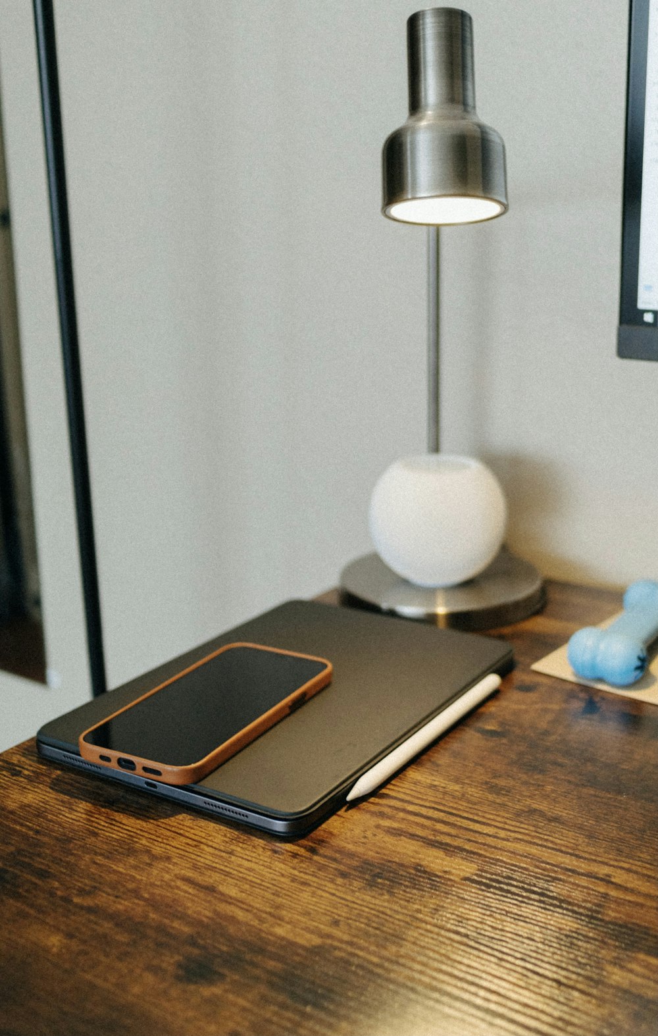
- the brown phone case at pixel 221,749 / the surface at 324,875 distance: 106 millimetres
- the apple pencil at pixel 423,736 depth value: 866 millimetres
- depth diff the desk lamp at pixel 434,484 - the brown phone case at pixel 221,749: 230 millimetres
- farthest of the surface at 324,875 and the smartphone at pixel 205,713: the smartphone at pixel 205,713
- the gray tablet case at pixel 324,725 vs the surface at 318,508 nearer camera: the gray tablet case at pixel 324,725
- sensor-to-surface at 268,472 distance: 1359 millimetres
- the surface at 22,844 z distance from camera: 784 millimetres
- the desk lamp at pixel 434,484 → the gray tablet case at pixel 324,725 length: 251 millimetres
